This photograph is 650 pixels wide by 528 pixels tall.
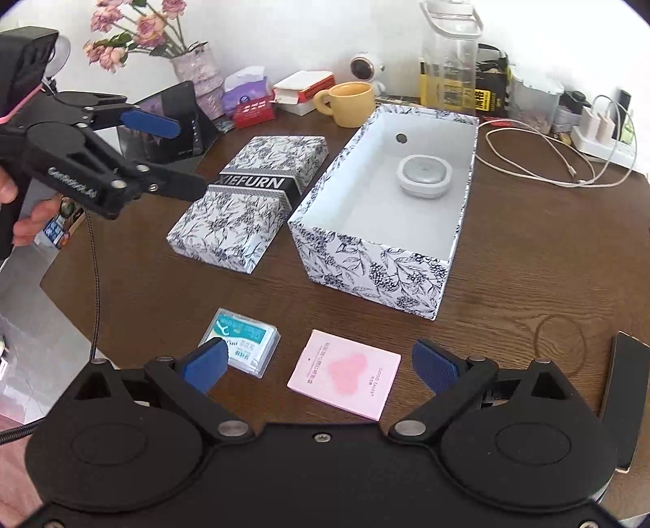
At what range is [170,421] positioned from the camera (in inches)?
2.06

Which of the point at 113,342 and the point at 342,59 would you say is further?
the point at 342,59

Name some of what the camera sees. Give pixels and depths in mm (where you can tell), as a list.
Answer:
- pink card (345,373): 274 mm
- yellow mug (349,103): 529 mm
- open floral storage box (373,272): 284 mm
- small clear floss box (247,341)
- white round container (425,176): 397 mm
- dark phone (625,390)

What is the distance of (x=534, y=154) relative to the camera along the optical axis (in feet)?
1.42

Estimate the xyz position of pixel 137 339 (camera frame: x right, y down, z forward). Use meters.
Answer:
(-0.264, 0.100, 0.368)

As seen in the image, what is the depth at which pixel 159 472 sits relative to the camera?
0.124 ft

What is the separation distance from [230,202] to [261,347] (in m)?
0.24

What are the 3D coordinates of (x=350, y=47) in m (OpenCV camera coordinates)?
(0.070, -0.544, 0.592)

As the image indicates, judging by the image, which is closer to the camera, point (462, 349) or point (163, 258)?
point (462, 349)

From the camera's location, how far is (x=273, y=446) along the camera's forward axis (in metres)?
0.05

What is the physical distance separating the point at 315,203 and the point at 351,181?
9.9 centimetres

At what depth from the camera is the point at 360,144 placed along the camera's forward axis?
38.7 centimetres

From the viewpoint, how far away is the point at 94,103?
15.7 centimetres

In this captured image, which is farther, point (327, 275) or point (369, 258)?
point (327, 275)

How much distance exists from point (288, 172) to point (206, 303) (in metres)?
0.23

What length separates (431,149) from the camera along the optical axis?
42.7 cm

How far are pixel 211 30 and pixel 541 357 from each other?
104.9cm

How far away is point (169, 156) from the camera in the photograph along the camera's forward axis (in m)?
0.66
